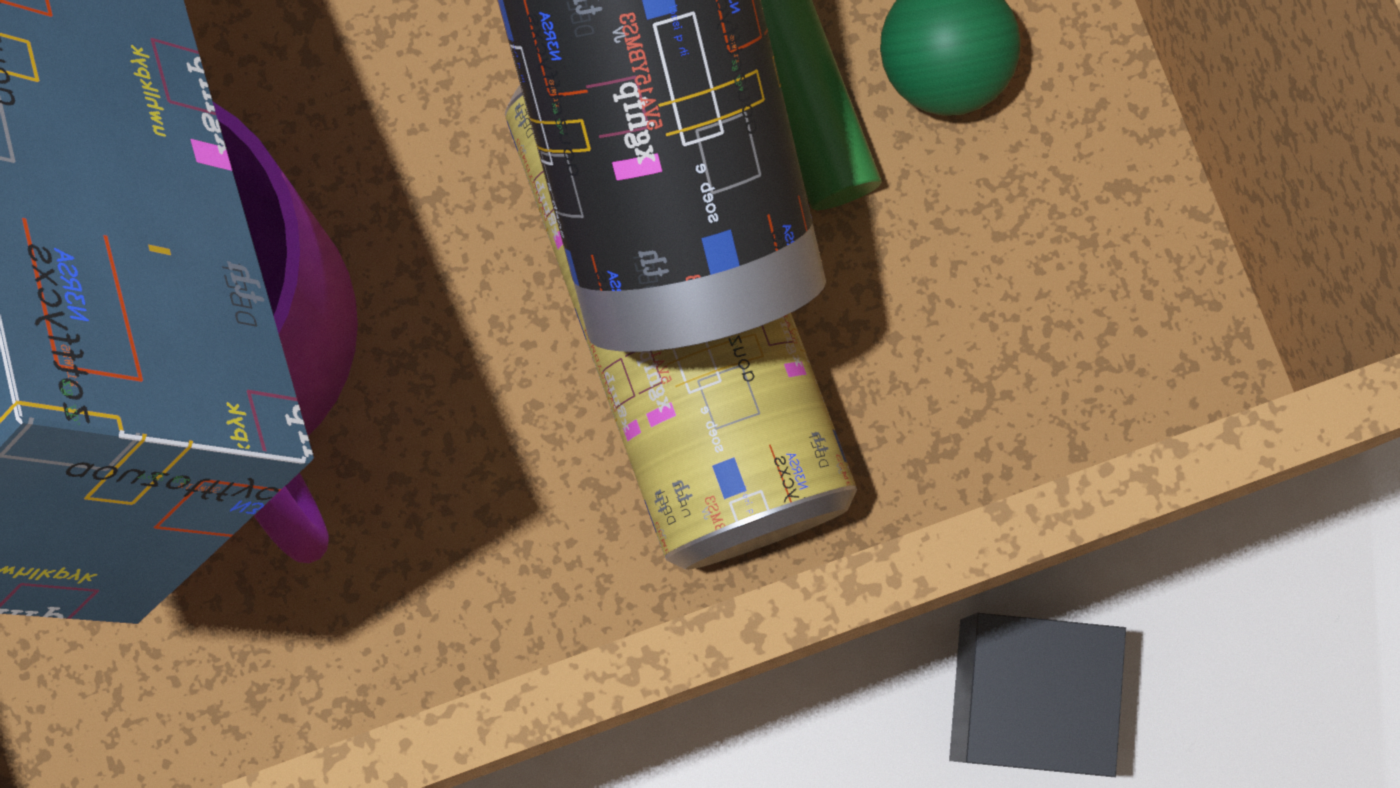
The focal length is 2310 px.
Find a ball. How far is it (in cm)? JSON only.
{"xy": [950, 52], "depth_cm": 60.9}
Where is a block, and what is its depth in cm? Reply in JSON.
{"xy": [1038, 694], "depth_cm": 58.6}
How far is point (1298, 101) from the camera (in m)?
0.551
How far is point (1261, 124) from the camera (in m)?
0.583
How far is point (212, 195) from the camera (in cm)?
47.2
